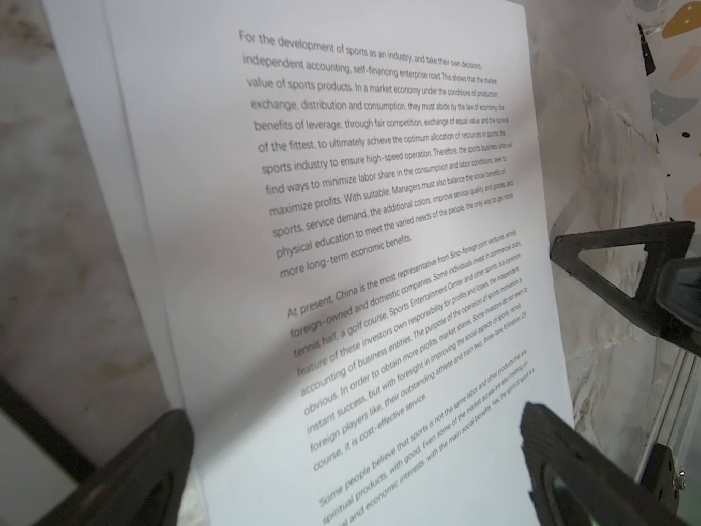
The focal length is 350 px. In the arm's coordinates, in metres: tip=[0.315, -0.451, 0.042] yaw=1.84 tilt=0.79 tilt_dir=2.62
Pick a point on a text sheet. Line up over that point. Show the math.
Text sheet: pixel (349, 175)
Spot straight below the gripper: (300, 396)
Offset right in the image ≈ 0.019 m
Offset up in the image ≈ 0.073 m
Image right, in the arm's axes = (cos(yaw), sin(yaw)) = (cos(1.84), sin(1.84)) = (-0.266, 0.964)
Image up, in the arm's axes = (-sin(yaw), cos(yaw)) = (-0.964, -0.266)
Move = offset right × image right + offset up × image up = 0.019 × (-0.266, 0.964) + 0.073 × (-0.964, -0.266) = (-0.075, -0.001) m
Goal = tip + move = (0.315, -0.451) + (-0.075, -0.001) = (0.240, -0.452) m
Length of the move = √((-0.075)² + (-0.001)²) = 0.075 m
Lined up already (within 0.02 m)? 0.075 ≥ 0.02, so no
